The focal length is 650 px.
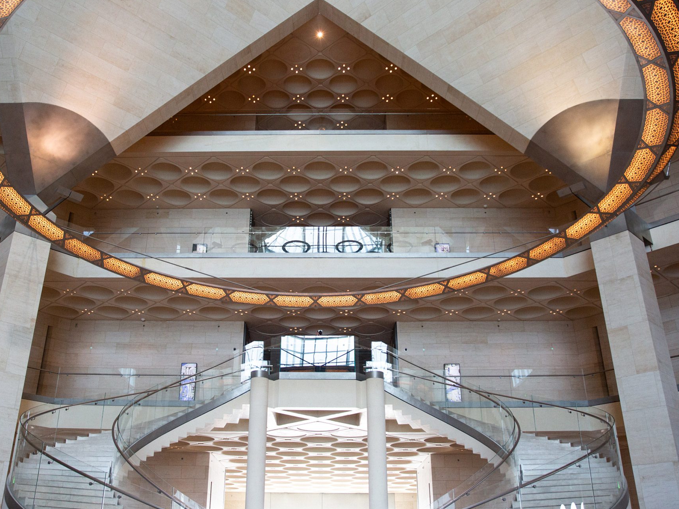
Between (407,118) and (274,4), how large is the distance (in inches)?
304

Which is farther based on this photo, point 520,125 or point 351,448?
point 351,448

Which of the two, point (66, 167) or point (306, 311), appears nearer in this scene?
point (66, 167)

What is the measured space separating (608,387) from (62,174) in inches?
667

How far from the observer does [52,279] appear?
19.0 m

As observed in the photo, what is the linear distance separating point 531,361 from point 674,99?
46.2 ft

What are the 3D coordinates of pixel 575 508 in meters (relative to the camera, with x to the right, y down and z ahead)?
(4.13, 4.45, 11.59)

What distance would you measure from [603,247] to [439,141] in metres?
6.80

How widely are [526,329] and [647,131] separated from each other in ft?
43.9

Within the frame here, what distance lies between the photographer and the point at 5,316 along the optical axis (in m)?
14.8

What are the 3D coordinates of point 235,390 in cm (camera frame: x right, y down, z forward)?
(-266, 347, 1667)

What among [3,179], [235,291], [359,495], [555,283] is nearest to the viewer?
[3,179]

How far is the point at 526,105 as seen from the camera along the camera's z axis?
656 inches

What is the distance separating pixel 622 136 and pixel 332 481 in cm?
1997

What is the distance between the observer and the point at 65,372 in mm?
20502

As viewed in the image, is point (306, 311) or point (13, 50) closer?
point (13, 50)

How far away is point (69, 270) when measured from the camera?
61.7 ft

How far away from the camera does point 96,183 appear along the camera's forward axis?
22048mm

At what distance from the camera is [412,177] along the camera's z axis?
22.4 meters

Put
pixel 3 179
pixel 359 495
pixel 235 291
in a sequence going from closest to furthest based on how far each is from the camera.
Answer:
pixel 3 179 < pixel 235 291 < pixel 359 495

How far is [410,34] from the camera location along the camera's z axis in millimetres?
17304

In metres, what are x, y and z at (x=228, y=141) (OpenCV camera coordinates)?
(-3.57, -3.65, 20.72)

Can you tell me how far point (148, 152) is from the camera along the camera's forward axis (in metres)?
20.4
